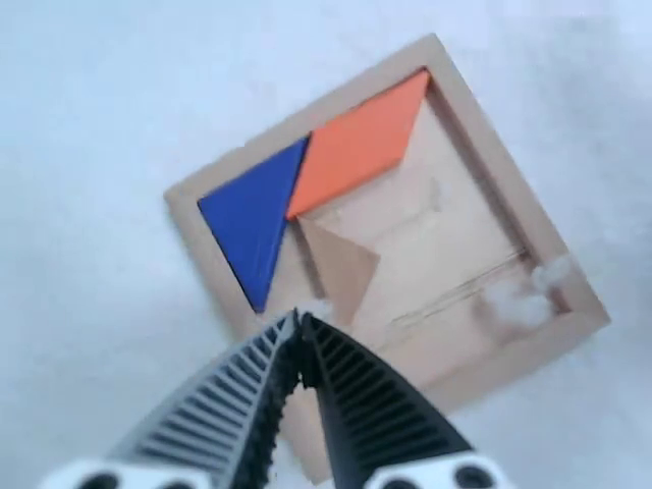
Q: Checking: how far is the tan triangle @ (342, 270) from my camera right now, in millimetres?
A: 176 millimetres
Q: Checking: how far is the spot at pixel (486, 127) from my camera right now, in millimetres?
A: 170 millimetres
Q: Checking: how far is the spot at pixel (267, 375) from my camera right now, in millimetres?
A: 102 millimetres
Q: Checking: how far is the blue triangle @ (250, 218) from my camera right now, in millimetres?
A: 176 millimetres
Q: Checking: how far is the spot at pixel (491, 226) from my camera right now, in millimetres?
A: 172 millimetres
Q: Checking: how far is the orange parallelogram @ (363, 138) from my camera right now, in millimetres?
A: 175 millimetres
